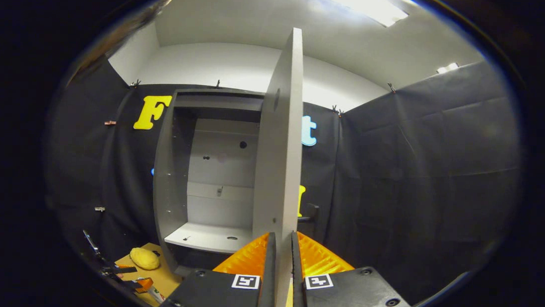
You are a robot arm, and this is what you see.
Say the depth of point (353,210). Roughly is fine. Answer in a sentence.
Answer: In camera coordinates, point (353,210) has a depth of 0.80 meters.
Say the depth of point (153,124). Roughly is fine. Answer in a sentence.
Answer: In camera coordinates, point (153,124) has a depth of 0.82 meters.
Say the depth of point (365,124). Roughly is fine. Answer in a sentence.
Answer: In camera coordinates, point (365,124) has a depth of 0.88 meters.
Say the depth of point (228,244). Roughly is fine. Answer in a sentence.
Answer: In camera coordinates, point (228,244) has a depth of 0.36 meters.
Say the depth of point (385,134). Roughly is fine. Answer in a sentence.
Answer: In camera coordinates, point (385,134) has a depth of 0.71 meters.
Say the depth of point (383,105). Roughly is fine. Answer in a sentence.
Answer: In camera coordinates, point (383,105) has a depth of 0.75 meters.
